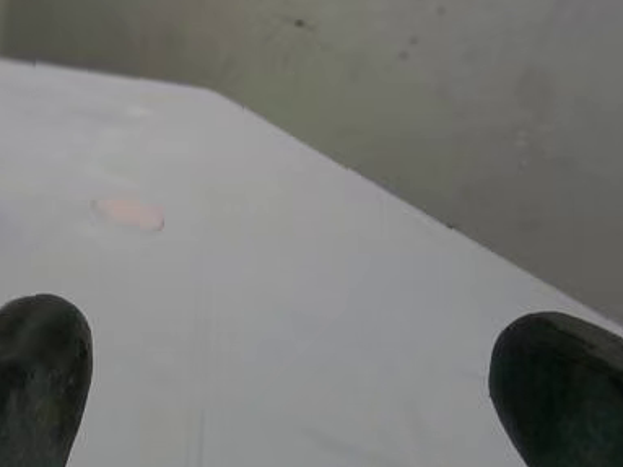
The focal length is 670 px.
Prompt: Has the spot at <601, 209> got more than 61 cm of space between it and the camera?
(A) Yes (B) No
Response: (A) Yes

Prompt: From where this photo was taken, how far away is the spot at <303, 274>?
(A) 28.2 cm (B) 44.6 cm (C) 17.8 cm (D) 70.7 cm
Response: (B) 44.6 cm

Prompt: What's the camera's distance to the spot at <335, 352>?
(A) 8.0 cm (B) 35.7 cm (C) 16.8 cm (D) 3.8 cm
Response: (B) 35.7 cm

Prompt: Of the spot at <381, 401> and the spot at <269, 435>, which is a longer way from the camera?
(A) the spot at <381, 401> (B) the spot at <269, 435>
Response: (A) the spot at <381, 401>

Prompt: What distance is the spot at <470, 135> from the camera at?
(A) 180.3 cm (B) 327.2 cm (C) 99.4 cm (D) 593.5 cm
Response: (C) 99.4 cm

